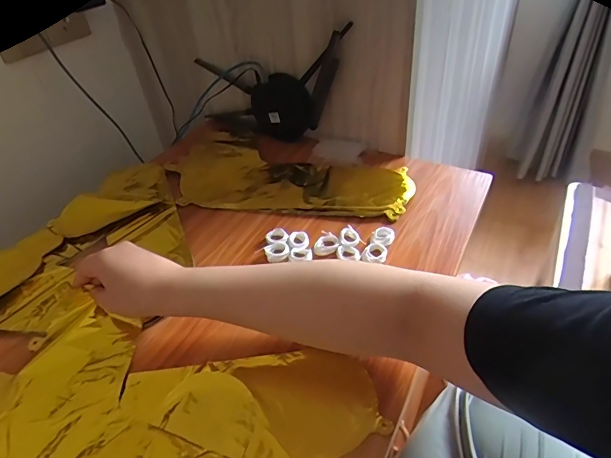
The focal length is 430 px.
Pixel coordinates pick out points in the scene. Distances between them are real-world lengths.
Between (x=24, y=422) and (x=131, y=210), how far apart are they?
1.033ft

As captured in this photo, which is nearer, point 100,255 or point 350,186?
point 100,255

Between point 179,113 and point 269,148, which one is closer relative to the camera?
point 269,148

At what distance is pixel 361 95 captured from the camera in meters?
0.689

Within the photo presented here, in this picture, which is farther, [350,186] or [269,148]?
[269,148]

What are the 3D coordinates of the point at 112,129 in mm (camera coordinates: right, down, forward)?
(-371, -191, 819)

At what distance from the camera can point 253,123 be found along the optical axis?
2.574 ft

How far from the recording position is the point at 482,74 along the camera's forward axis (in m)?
1.115

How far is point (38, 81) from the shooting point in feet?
2.509

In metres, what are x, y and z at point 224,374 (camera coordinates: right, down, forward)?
(-0.081, 0.146, 0.427)

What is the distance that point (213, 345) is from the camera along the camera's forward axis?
0.452 meters

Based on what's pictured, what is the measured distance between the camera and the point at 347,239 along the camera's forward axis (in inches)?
21.90

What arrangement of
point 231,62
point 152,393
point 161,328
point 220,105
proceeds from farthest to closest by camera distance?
point 220,105 → point 231,62 → point 161,328 → point 152,393

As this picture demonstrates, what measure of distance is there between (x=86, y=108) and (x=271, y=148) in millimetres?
354

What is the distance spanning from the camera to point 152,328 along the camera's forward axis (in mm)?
474

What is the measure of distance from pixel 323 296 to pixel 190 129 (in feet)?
1.936

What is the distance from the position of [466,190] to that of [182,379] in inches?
17.96

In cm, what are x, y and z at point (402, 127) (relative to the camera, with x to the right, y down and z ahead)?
(15.6, -16.3, 68.1)

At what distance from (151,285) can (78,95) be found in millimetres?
530

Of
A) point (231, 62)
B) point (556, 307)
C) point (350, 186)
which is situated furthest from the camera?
point (231, 62)

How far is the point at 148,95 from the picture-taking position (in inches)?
36.74

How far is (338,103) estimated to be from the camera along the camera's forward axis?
72.3cm

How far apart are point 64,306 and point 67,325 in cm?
2.2
